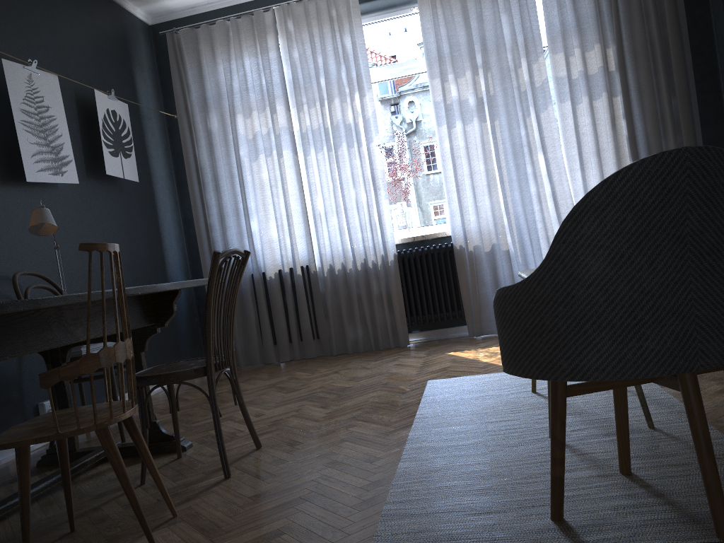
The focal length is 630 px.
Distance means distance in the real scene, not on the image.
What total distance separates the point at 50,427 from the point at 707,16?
4.95 m

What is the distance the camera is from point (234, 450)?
2.59m

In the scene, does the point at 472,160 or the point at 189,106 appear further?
the point at 189,106

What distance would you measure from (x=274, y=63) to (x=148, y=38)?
3.81 feet

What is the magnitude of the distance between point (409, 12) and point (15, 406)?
4016 mm

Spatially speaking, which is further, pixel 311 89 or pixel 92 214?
pixel 311 89

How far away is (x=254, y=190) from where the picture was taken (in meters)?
5.03

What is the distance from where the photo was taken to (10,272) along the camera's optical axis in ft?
10.8

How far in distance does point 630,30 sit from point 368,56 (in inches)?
78.4

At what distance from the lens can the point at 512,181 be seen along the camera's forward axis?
4650mm

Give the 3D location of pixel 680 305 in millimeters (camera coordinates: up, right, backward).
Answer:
(-48, 651, -1280)

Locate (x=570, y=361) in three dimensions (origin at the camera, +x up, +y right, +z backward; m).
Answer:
(-0.17, 0.46, -1.37)

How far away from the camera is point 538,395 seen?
8.88 feet

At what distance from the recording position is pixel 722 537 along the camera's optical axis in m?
1.30

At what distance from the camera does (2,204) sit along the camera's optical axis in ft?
10.9

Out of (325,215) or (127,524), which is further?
(325,215)

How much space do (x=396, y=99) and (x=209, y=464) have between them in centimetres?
361

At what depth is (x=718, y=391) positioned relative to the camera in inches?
93.2

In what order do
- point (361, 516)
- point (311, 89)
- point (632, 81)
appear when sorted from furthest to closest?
1. point (311, 89)
2. point (632, 81)
3. point (361, 516)

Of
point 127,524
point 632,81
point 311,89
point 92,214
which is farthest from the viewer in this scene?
point 311,89

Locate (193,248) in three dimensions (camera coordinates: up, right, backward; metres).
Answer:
(0.28, -1.43, -5.32)

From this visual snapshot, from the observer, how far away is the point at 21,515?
1635mm

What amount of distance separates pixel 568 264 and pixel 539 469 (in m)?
0.78
